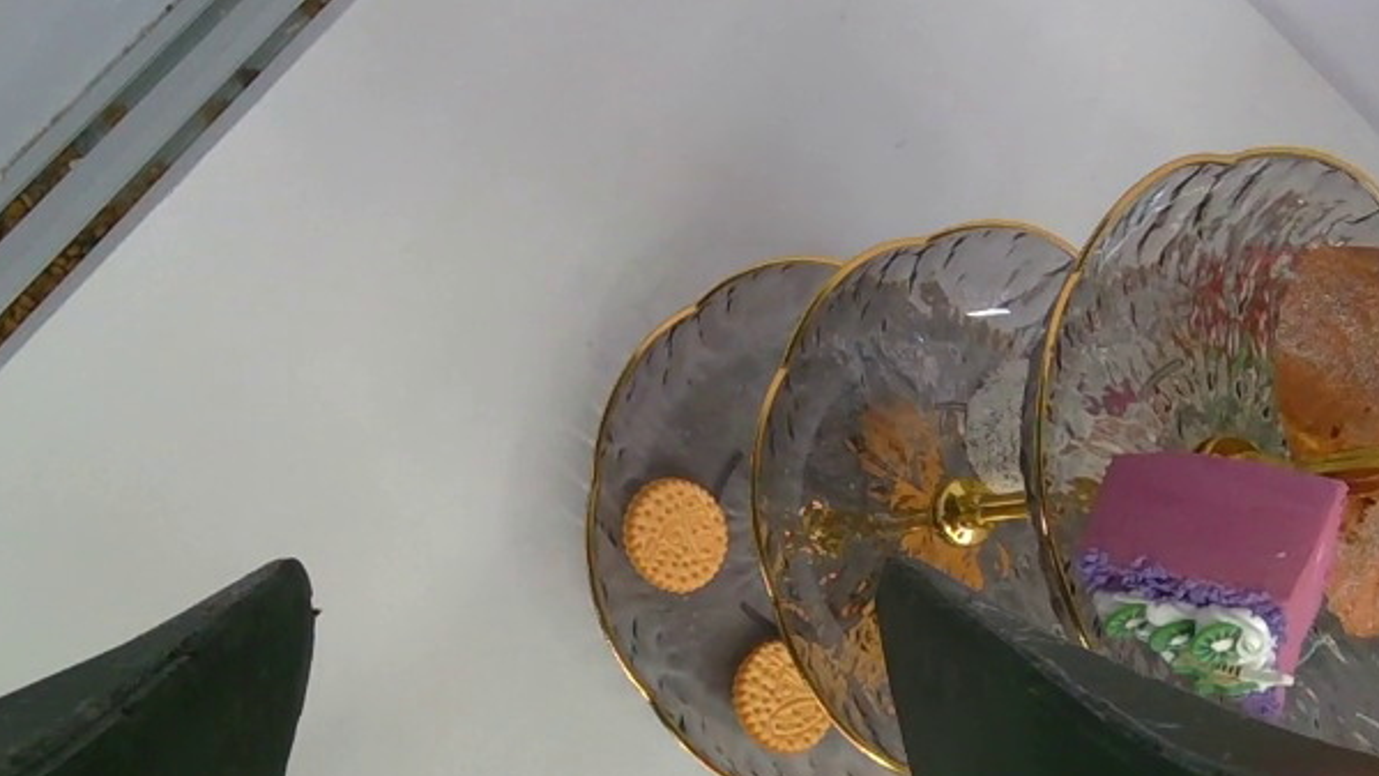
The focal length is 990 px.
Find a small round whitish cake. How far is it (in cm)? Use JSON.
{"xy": [997, 399], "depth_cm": 27.7}
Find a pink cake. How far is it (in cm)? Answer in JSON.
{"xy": [1214, 528], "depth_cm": 20.8}
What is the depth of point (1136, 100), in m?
0.558
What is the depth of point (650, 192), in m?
0.462
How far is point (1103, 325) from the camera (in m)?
0.219
